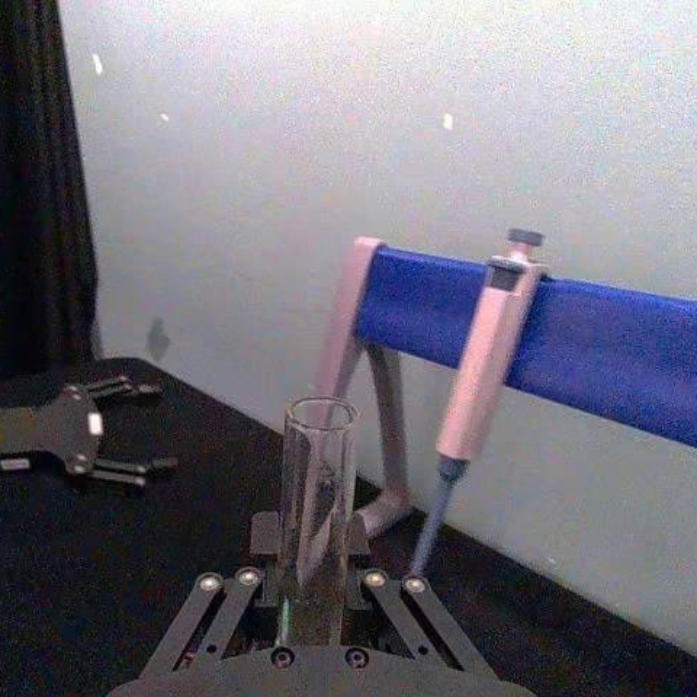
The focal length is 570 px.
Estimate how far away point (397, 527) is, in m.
0.537
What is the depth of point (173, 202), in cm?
78.3
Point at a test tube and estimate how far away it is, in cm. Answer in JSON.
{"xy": [318, 465], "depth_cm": 12.6}
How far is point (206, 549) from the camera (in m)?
0.498
